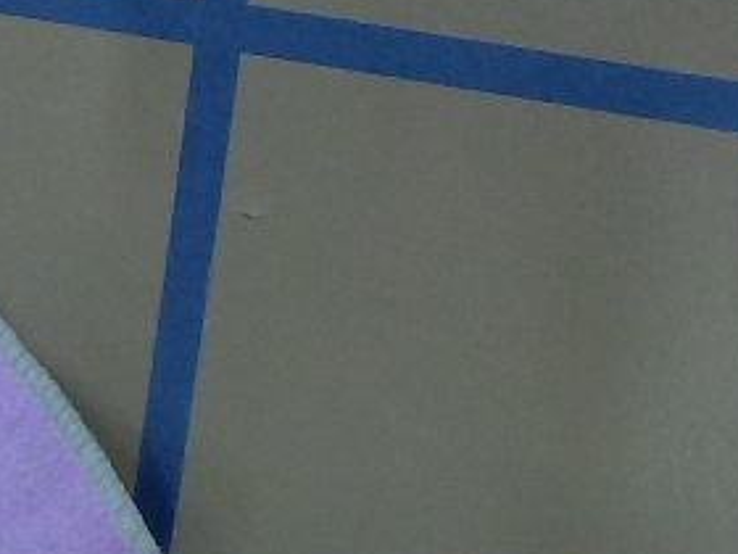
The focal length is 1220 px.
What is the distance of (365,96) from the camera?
251mm

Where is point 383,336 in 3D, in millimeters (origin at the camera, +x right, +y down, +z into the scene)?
(3, 13, 260)

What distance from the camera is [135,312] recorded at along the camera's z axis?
270 mm

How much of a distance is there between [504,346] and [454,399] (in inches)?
0.62

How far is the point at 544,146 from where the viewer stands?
0.246 meters

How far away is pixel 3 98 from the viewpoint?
0.873ft

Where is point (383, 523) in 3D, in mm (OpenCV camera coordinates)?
(3, 53, 268)

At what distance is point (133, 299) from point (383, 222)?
0.191 feet

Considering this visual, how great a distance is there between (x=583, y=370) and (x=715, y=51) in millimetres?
71

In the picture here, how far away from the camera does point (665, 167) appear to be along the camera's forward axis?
0.242m

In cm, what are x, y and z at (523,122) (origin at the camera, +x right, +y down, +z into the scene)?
(3.1, -3.1, 24.6)

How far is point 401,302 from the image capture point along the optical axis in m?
0.258

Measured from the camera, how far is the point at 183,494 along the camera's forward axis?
27.6 cm

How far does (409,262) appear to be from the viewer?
256 millimetres

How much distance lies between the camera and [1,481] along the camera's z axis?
0.270 meters

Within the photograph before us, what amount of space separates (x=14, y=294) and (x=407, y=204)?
9.0cm

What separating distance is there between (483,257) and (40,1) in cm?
10.8

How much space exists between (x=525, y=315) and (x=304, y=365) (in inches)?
1.93

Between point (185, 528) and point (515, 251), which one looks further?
point (185, 528)

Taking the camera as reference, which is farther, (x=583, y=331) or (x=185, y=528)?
(x=185, y=528)

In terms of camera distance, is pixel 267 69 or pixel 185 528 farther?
pixel 185 528
